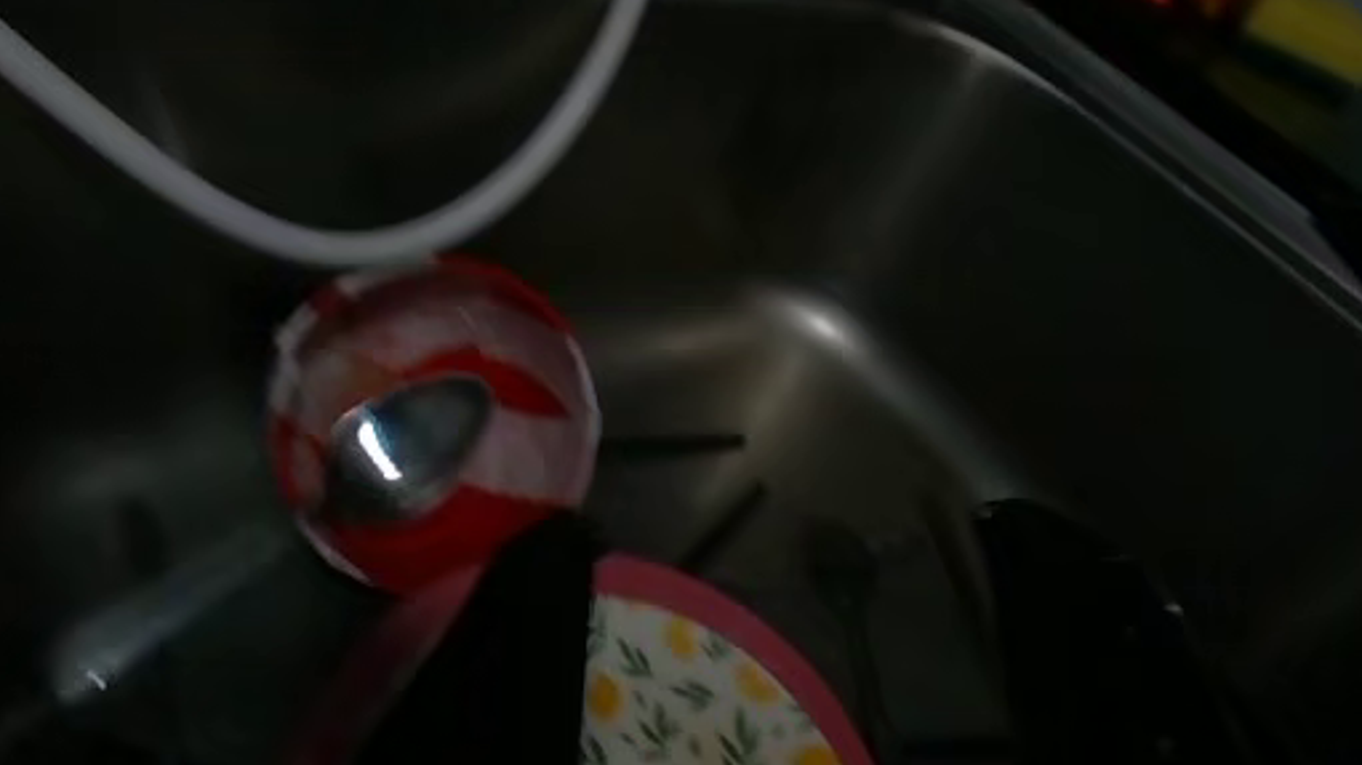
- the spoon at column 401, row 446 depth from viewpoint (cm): 37.4
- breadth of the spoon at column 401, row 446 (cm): 4.9
